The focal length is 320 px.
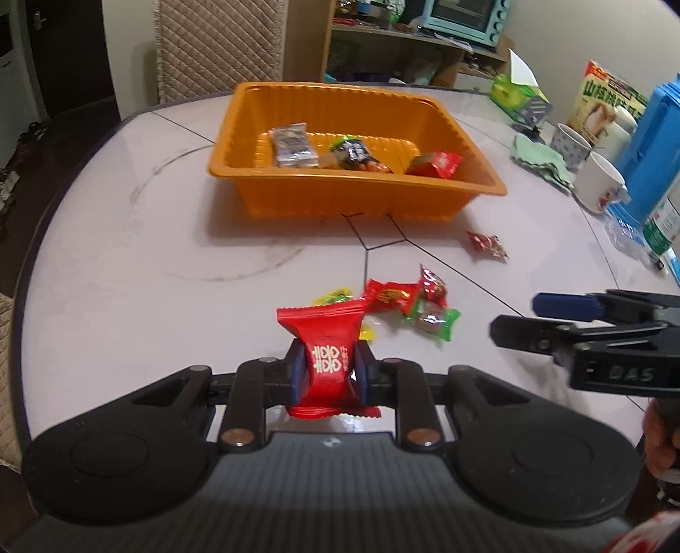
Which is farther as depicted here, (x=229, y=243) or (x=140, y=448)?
(x=229, y=243)

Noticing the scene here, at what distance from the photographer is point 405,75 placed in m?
1.25

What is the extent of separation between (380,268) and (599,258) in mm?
361

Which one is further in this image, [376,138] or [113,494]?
[376,138]

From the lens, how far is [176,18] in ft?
2.21

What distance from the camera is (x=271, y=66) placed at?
0.94 metres

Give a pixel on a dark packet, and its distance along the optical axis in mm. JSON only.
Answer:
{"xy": [352, 153], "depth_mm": 347}

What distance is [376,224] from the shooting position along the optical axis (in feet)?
1.03

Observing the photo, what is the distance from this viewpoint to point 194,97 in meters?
0.46

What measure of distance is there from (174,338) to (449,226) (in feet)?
0.95

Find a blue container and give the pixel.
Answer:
(655, 144)

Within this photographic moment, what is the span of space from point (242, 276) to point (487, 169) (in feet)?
0.86

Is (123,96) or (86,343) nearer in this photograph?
(86,343)

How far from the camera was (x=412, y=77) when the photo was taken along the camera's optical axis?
47.40 inches

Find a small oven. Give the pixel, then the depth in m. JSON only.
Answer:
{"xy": [465, 16], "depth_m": 0.928}

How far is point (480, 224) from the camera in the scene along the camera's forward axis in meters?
0.34

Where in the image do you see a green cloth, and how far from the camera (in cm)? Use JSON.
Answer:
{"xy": [542, 159], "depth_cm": 43.9}

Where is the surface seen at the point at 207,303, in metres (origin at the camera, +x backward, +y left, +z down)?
(-0.237, 0.099, 0.027)

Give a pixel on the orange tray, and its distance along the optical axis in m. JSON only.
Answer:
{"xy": [429, 108], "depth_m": 0.385}

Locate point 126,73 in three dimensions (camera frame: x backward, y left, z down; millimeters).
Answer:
(-893, 827, -787)

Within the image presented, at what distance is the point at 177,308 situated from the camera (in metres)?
0.23

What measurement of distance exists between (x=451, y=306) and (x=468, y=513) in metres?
0.24

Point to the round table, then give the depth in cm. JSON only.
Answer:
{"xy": [127, 255], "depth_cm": 25.2}
